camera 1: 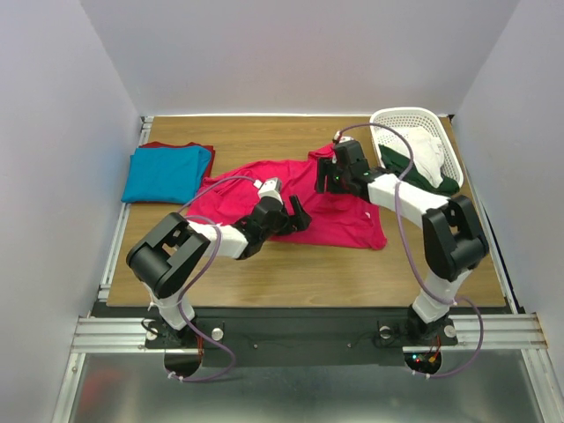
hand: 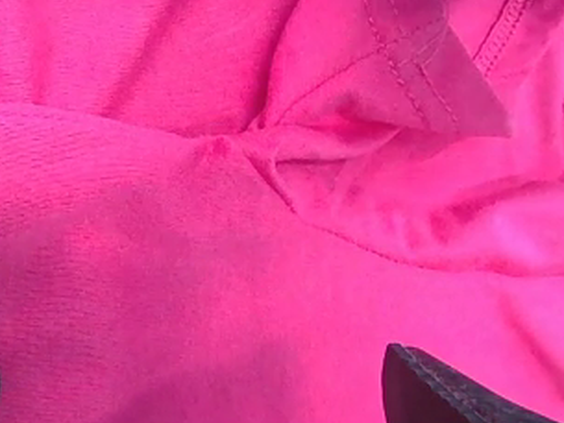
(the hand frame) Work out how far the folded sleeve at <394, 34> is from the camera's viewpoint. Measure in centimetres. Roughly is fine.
19 cm

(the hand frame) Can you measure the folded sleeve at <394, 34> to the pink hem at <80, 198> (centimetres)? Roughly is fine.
9 cm

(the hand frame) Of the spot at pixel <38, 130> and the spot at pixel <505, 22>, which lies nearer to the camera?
the spot at pixel <38, 130>

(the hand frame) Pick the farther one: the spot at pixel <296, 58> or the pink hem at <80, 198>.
the spot at pixel <296, 58>

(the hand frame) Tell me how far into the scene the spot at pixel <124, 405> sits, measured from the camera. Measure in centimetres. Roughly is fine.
16 cm

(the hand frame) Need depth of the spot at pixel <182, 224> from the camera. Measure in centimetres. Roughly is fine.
17 cm

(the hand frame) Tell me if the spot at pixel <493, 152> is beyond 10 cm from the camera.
yes

